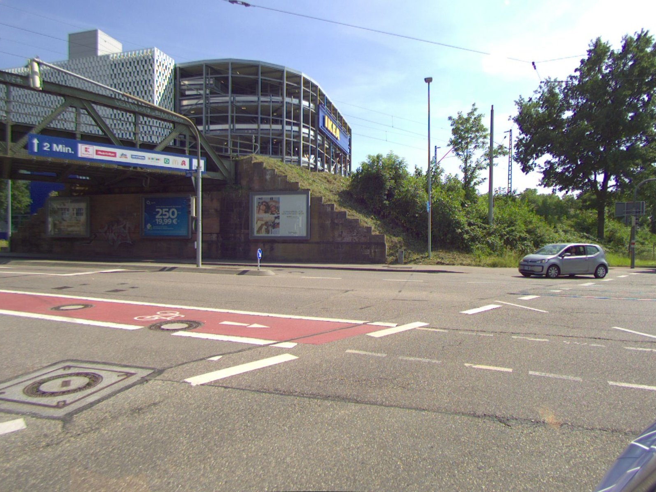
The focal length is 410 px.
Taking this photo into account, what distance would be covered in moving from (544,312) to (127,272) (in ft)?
48.1

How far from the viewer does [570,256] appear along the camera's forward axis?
16.9 m

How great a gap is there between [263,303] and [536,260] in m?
13.1

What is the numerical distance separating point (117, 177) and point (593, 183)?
43305mm

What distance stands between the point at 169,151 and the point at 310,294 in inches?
660

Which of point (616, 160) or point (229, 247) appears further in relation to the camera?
point (616, 160)

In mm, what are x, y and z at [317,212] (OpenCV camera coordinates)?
(-607, -1940, 24308)

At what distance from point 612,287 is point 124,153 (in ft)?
74.8

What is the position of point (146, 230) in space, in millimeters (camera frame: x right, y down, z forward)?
(-12300, -1037, 27140)

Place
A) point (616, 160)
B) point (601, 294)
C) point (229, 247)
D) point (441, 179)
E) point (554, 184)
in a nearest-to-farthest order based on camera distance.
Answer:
point (601, 294) < point (229, 247) < point (441, 179) < point (616, 160) < point (554, 184)

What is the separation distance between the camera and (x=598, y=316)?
26.3ft

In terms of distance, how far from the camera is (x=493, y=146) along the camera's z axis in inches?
1049

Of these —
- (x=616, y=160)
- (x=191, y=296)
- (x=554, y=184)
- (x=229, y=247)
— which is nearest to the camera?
(x=191, y=296)

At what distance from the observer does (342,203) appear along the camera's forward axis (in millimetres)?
24897

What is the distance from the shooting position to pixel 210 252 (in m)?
26.1

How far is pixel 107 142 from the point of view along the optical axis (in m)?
22.2

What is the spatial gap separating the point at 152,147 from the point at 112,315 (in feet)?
61.2

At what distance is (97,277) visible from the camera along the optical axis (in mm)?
13864

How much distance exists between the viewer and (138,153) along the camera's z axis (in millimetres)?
22414

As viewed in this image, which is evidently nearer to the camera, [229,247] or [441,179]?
[229,247]

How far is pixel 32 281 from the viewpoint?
12.7 meters

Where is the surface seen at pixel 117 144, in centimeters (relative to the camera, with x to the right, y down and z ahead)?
(-1165, -543, 2212)

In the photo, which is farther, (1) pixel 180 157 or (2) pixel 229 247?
(2) pixel 229 247
